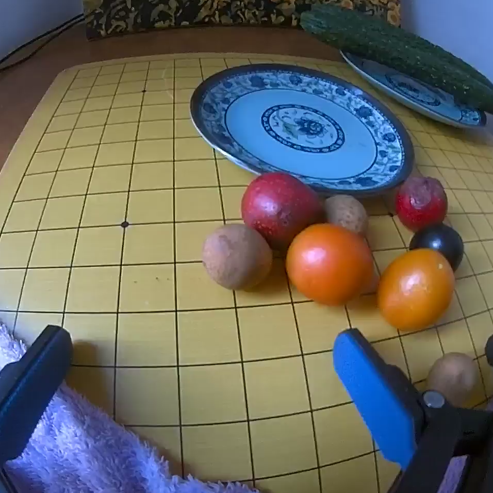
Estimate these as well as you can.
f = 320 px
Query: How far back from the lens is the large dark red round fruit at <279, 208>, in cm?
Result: 11.8 cm.
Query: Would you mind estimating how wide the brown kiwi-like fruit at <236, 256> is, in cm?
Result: Roughly 2.5 cm.
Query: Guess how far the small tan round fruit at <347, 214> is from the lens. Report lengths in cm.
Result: Its depth is about 12.4 cm.
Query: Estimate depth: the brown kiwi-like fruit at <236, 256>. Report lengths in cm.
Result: 11.1 cm.
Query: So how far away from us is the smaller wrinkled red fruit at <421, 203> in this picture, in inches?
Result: Estimated at 5.0 in.
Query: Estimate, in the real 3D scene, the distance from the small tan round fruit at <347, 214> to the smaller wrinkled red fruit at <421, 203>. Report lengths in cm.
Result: It's about 4.7 cm.
